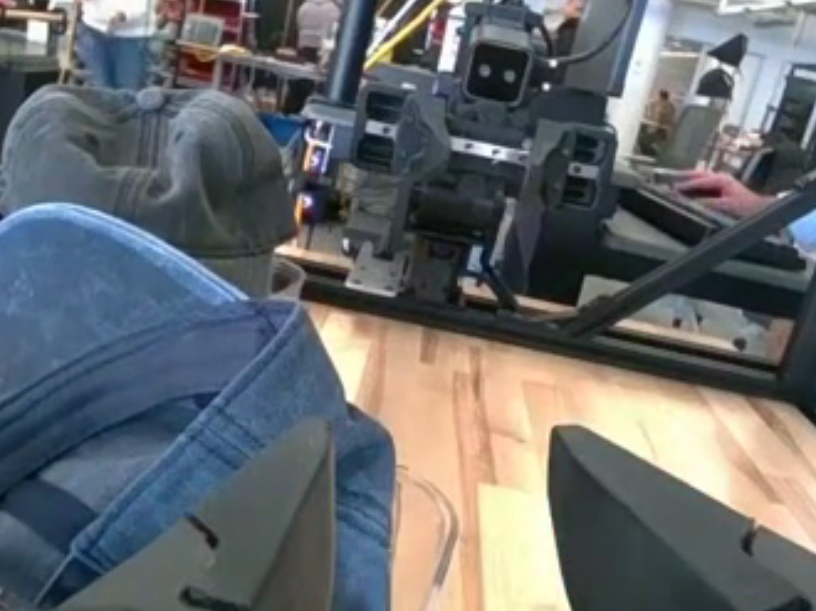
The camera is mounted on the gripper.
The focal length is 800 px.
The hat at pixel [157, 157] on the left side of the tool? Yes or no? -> Yes
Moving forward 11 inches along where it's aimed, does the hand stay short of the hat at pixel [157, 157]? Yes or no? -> Yes
